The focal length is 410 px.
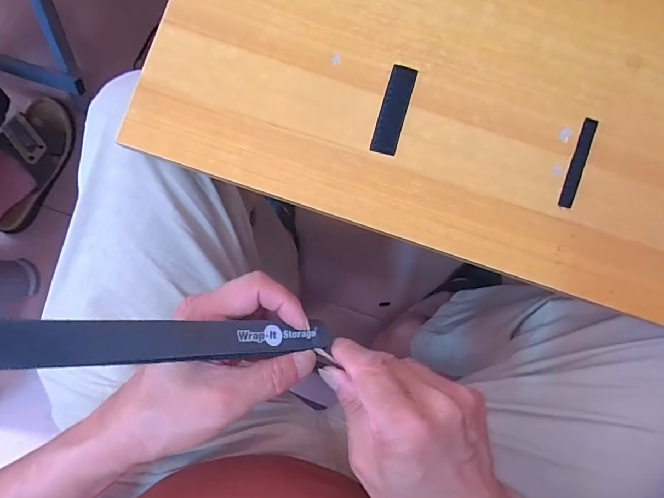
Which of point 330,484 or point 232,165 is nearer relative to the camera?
point 330,484

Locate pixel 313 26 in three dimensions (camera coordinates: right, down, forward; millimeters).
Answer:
(-14, -170, 310)

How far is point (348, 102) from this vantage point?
1.006 ft

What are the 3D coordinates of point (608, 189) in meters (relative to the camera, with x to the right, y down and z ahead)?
(0.206, -0.044, 0.301)

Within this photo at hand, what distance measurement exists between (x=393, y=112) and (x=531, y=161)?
0.362 feet

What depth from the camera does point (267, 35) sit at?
0.31 meters

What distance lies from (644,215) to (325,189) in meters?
0.24

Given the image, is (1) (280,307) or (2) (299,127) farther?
(2) (299,127)

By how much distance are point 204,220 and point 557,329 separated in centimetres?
34.6

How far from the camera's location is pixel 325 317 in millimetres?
835

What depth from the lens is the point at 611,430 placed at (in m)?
0.33

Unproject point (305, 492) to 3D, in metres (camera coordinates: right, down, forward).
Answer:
(-0.017, 0.156, 0.260)

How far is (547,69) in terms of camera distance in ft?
1.01

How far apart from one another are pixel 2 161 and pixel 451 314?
81.3cm

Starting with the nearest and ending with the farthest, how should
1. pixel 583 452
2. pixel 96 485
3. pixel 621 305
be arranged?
pixel 96 485, pixel 621 305, pixel 583 452

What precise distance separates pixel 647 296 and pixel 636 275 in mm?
19

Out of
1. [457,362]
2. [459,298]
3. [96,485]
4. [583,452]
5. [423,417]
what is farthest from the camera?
[459,298]

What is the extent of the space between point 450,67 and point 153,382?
0.978 feet

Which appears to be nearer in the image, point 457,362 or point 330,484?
point 330,484

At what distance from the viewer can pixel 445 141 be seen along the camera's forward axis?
11.96 inches

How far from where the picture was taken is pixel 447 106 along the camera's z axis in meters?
0.30

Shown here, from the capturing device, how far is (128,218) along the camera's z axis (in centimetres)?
31.8

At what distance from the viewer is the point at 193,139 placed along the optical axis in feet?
0.99
